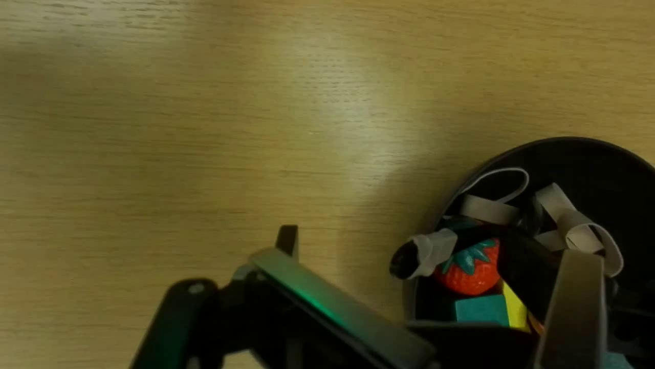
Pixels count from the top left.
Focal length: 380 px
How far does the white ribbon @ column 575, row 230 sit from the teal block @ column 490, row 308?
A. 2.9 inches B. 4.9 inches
A
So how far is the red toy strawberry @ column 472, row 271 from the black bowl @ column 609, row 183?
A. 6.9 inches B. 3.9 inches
B
